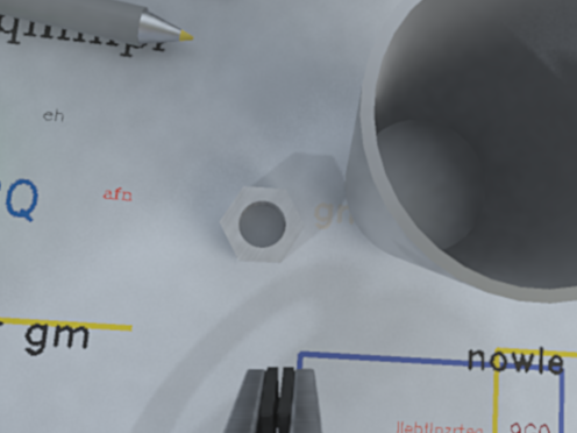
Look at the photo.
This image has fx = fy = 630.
<question>The cup seen at x=525, y=129 closer than 9 cm to the lens?</question>
<answer>no</answer>
<question>Identify the one closer to the camera: the nut seen at x=269, y=200 or the spot at pixel x=391, y=49.</question>
<answer>the spot at pixel x=391, y=49</answer>
<question>Is the spot at pixel x=219, y=153 at less than 10 cm from the camera?</question>
<answer>no</answer>
<question>Between the nut seen at x=269, y=200 and the cup seen at x=525, y=129, how far is it?</question>
<answer>~9.0 cm</answer>
<question>Give me the depth of the spot at pixel x=214, y=213.</question>
<answer>~23.2 cm</answer>
<question>How far from the camera would you say the marker seen at x=42, y=2 is?</question>
<answer>~22.2 cm</answer>
<question>Give me the direct distance from the marker seen at x=42, y=2 to the spot at pixel x=214, y=213.</question>
<answer>~9.4 cm</answer>
